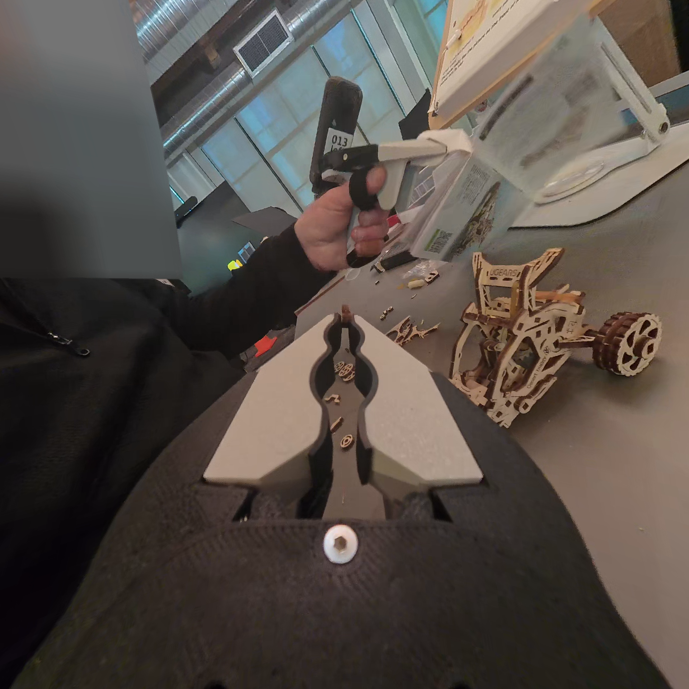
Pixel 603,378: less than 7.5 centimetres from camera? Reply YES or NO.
NO
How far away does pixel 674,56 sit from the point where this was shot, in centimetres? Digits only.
205.1
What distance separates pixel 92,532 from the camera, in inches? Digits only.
7.7
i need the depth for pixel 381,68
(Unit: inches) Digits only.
173.3
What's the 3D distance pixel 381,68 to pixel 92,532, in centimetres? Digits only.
607.8
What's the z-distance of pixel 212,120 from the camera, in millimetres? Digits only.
3948
